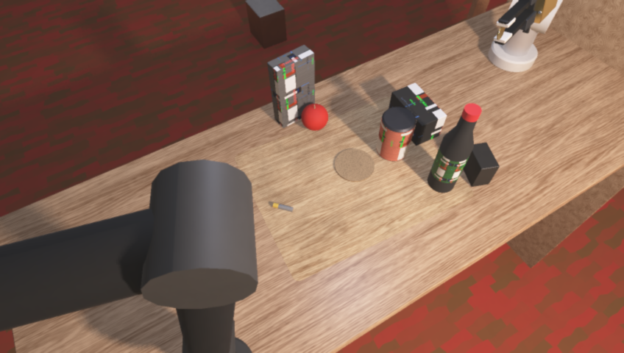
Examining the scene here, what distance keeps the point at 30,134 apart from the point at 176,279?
2.519 m

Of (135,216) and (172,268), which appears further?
(135,216)

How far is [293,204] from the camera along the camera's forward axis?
87.9 centimetres

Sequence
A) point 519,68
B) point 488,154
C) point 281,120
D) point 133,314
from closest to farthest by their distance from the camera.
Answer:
point 133,314 < point 488,154 < point 281,120 < point 519,68

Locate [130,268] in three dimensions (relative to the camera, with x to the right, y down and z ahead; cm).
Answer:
(-11.7, 5.9, 26.0)

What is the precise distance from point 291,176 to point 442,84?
494mm

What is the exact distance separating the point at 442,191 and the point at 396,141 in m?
0.150

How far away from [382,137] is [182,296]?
691 millimetres

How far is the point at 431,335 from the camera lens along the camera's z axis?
162.0cm

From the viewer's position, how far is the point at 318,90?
107.8 centimetres

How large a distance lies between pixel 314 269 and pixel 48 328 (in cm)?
49.9

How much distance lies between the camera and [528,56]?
1089 mm

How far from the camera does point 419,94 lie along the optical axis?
3.151 ft

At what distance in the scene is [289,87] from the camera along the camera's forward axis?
0.911 meters

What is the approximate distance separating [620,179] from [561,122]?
419 millimetres

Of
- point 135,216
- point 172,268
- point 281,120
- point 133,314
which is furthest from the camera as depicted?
point 281,120

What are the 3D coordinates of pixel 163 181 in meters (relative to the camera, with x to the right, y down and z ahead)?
(-0.103, 0.003, 0.280)

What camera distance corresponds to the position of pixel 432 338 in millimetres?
1613

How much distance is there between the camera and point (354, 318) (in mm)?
740

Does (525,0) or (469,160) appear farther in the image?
(469,160)

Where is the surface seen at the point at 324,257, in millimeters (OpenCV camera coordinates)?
(26, 161, 809)

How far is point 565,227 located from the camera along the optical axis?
1.498 m

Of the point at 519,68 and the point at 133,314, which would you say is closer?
the point at 133,314
